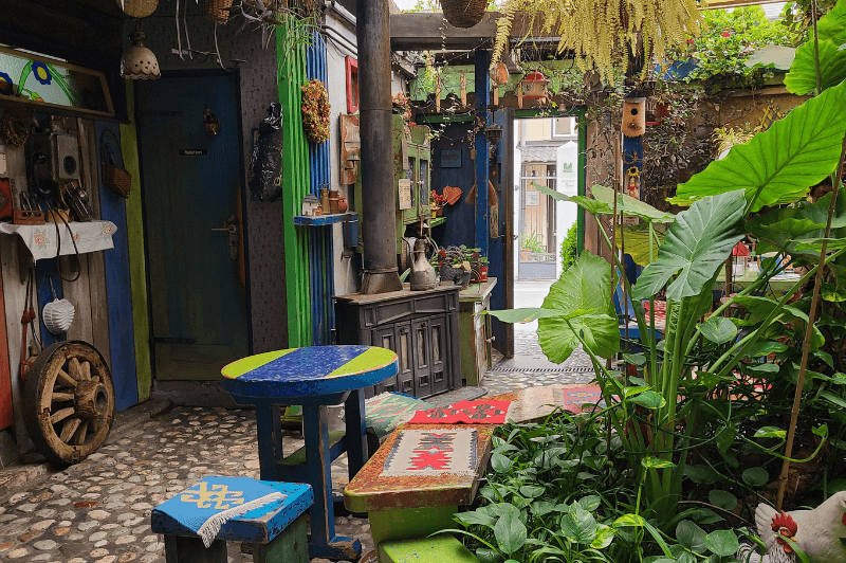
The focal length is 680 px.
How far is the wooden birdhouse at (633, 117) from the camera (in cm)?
546.9
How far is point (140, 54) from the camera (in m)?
4.15
